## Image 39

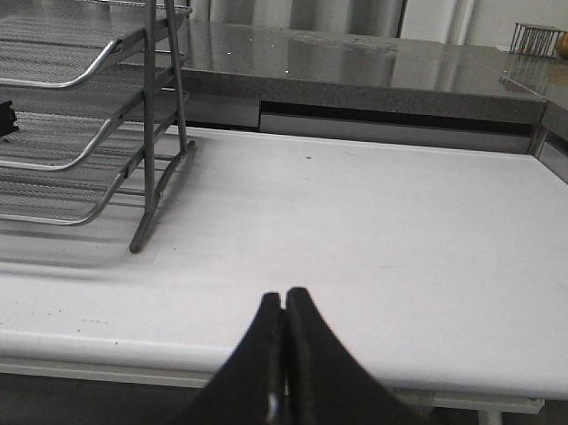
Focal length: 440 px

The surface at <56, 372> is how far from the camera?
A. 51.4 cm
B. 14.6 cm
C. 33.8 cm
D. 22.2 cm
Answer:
C
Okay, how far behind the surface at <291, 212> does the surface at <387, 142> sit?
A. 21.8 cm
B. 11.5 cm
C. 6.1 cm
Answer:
A
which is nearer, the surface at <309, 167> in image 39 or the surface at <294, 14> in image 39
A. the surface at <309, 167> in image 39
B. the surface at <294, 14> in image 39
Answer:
A
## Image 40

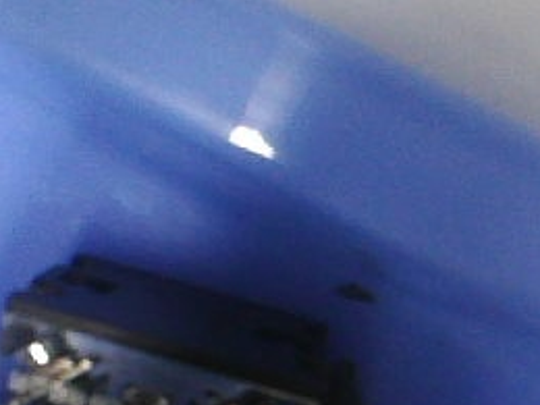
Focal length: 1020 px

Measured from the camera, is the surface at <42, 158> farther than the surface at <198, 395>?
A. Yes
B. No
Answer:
A
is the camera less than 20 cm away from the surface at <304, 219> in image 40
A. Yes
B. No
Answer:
A
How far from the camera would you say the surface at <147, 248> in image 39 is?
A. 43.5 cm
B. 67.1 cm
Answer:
A
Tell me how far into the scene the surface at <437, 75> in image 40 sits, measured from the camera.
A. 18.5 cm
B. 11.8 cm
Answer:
B
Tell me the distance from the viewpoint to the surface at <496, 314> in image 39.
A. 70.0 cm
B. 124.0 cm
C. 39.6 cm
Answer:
C
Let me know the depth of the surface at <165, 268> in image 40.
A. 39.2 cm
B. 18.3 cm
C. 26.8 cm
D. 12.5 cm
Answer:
D
